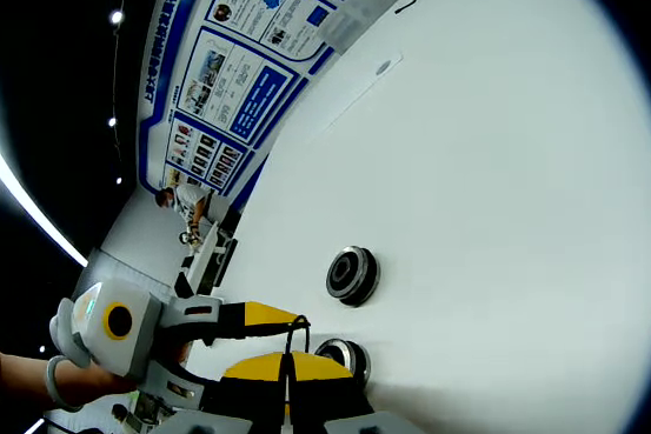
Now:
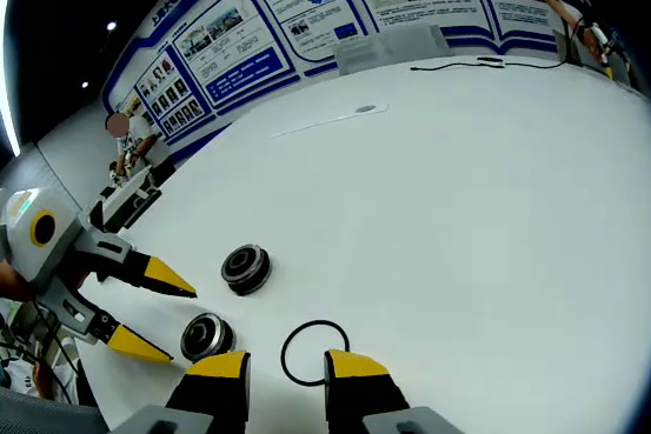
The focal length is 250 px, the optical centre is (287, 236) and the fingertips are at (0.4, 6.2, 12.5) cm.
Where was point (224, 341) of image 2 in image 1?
[357, 364]
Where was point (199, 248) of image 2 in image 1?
[295, 275]
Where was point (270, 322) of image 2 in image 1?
[400, 324]
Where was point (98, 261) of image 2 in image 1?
[193, 329]
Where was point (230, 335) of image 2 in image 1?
[361, 355]
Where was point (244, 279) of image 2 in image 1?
[355, 288]
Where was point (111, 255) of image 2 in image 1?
[202, 318]
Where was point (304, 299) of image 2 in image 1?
[426, 282]
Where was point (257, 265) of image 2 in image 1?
[363, 267]
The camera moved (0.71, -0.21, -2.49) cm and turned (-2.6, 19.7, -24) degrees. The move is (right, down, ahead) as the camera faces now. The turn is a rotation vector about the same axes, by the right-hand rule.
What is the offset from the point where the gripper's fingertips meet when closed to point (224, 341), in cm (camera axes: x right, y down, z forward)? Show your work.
Match in image 1: (357, 364)
Lens distortion: too large to triangulate
Depth ≈ 15.9 cm
Right of the camera ≈ -4.4 cm
Down from the camera ≈ 7.4 cm
Offset = (right, down, depth) − fingertips = (-4.4, 7.4, 15.9) − (0.4, 6.2, 12.5) = (-4.8, 1.2, 3.4) cm
Between the fingers? no
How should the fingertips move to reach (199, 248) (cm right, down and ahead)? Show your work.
Match in image 1: (295, 275)
Lens distortion: small
Corrected for the turn = (295, 275) rotated by (2.6, -19.7, 24) degrees = (194, 247)
Shift in x = 194 − 199 = -5 px, too small to triangulate
Depth ≈ 30.2 cm
Right of the camera ≈ -11.1 cm
Down from the camera ≈ 1.6 cm
Offset = (right, down, depth) − fingertips = (-11.1, 1.6, 30.2) − (0.4, 6.2, 12.5) = (-11.5, -4.6, 17.7) cm
Between the fingers? no
